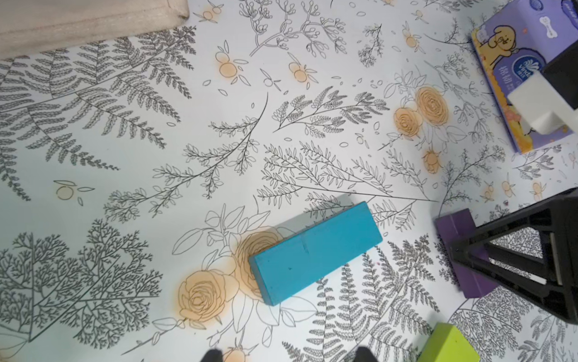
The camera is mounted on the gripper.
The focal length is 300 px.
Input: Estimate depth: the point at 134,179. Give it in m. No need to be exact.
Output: 0.18 m
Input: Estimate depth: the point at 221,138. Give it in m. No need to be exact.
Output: 0.20 m
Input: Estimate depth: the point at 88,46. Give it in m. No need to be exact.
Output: 0.19 m
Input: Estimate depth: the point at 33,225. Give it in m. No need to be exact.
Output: 0.15 m
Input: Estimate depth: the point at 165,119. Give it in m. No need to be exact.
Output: 0.19 m
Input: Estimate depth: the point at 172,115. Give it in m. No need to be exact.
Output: 0.20 m
